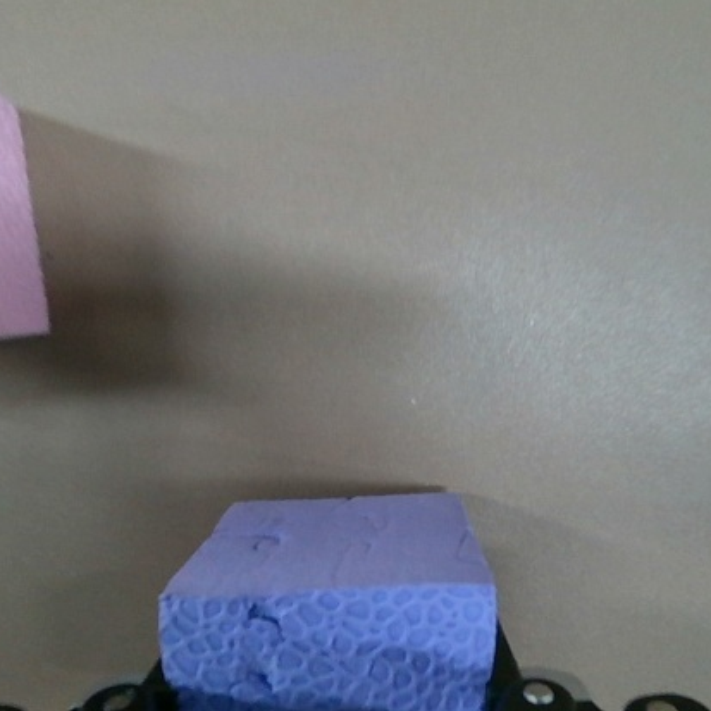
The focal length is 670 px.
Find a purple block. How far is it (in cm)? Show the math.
Position in the image: (329, 624)
Edges: (162, 643), (493, 643)
Size in pixels = 493 − 162 = 331 px
Real size ≈ 5.8 cm
Depth = focal length × real size ÷ size in pixels = 670 × 5.8 ÷ 331 = 11.7 cm
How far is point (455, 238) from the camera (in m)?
0.176
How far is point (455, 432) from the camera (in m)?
0.180
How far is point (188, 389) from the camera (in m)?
0.178
